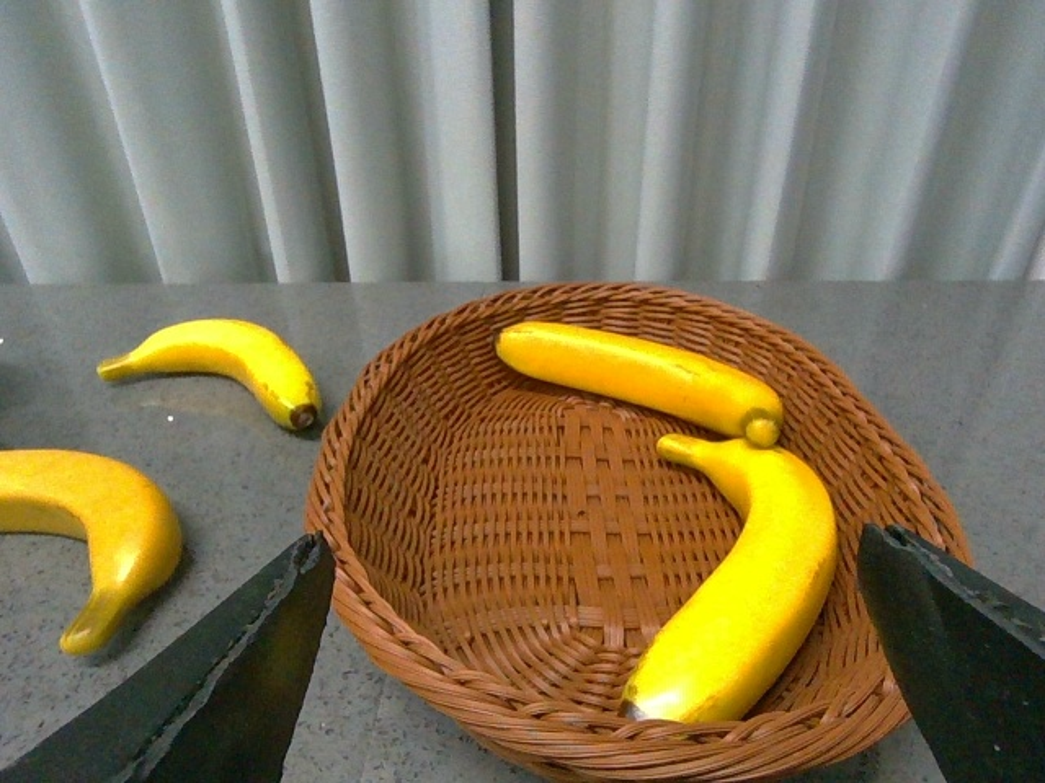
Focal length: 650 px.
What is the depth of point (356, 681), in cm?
25.7
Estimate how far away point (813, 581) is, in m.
0.243
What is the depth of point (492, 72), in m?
0.569
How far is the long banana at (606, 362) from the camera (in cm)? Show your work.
Real size ≈ 17.3 cm
Edge pixels: (504, 331), (782, 416)
Apparent size = sqrt((782 - 504)^2 + (416 - 331)^2) = 291 px
Depth = focal length * real size / apparent size = 650 * 17.3 / 291 = 38.6 cm
